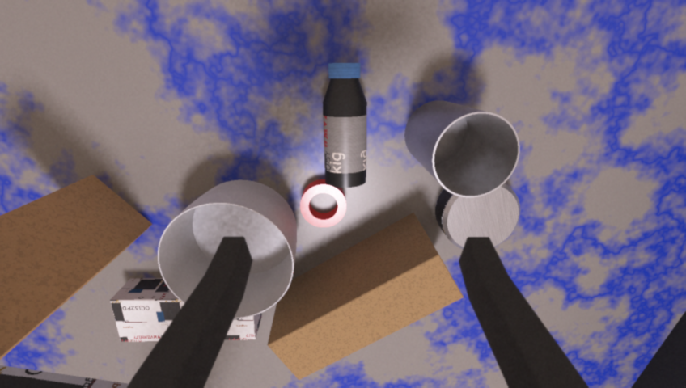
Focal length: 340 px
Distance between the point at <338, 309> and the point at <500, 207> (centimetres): 20.0 cm
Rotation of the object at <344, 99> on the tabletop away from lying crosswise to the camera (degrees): 89°
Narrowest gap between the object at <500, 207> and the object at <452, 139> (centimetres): 2.2 cm
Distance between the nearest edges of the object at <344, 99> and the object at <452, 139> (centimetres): 4.3 cm
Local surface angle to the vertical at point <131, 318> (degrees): 90°
